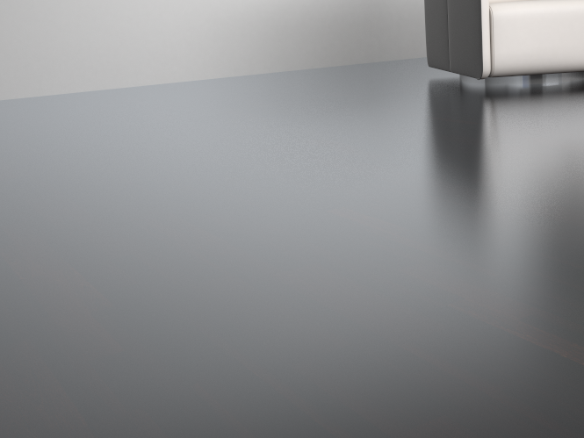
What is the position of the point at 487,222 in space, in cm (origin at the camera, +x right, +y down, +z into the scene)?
(36, 1, 141)

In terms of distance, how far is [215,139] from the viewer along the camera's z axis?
2479 millimetres

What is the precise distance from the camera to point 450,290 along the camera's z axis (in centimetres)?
110

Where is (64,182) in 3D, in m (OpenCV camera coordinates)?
(-0.57, -0.10, 1.98)

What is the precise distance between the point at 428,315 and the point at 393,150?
114 cm

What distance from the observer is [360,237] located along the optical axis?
137 cm

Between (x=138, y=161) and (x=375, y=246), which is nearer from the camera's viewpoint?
(x=375, y=246)

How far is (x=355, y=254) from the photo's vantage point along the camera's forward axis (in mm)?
1281

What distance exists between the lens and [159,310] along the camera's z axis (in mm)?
1111

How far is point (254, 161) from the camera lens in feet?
6.86

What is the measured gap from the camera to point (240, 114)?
301 cm

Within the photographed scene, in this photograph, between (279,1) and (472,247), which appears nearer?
(472,247)

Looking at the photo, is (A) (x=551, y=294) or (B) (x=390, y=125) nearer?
(A) (x=551, y=294)

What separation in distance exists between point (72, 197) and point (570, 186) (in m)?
1.11

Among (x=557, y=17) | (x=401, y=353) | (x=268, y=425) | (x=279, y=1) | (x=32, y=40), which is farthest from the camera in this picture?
(x=279, y=1)

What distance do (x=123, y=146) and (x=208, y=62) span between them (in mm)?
2280

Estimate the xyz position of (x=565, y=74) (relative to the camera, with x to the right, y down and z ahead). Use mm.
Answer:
(1264, -661, 3464)

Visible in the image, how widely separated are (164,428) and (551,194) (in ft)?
3.37

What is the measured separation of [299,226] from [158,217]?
1.02 feet

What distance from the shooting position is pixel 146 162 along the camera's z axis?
2.16 metres

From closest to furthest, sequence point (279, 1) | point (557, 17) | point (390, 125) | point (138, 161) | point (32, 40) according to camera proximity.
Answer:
point (138, 161) → point (390, 125) → point (557, 17) → point (32, 40) → point (279, 1)

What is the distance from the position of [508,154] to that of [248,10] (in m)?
3.04

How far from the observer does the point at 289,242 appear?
1.37 meters
